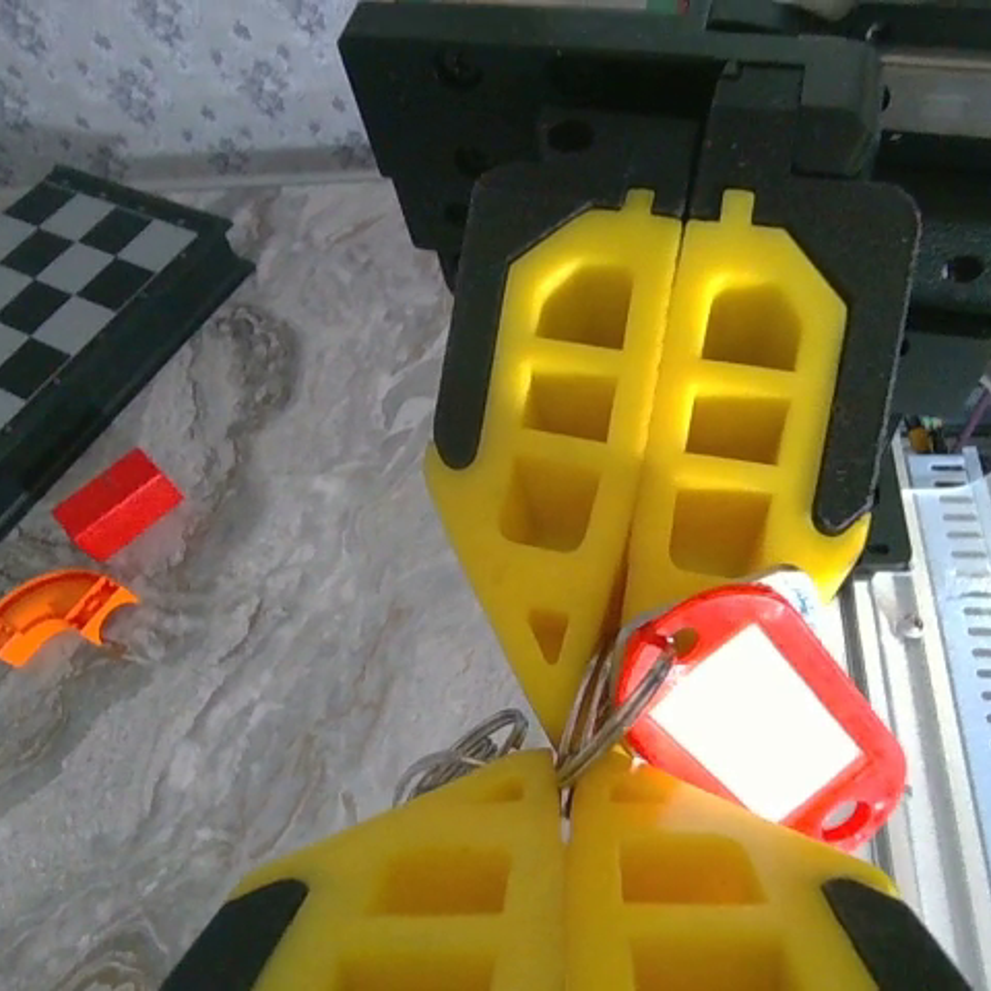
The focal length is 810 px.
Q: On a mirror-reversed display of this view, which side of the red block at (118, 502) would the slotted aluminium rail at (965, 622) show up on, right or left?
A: left
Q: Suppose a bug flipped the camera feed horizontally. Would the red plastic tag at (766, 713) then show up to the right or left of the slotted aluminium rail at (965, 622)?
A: right
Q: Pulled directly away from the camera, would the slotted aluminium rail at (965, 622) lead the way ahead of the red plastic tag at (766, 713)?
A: yes
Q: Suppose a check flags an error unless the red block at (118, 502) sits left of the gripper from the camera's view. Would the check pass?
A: yes
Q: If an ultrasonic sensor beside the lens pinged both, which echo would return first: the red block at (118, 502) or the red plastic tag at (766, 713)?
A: the red plastic tag
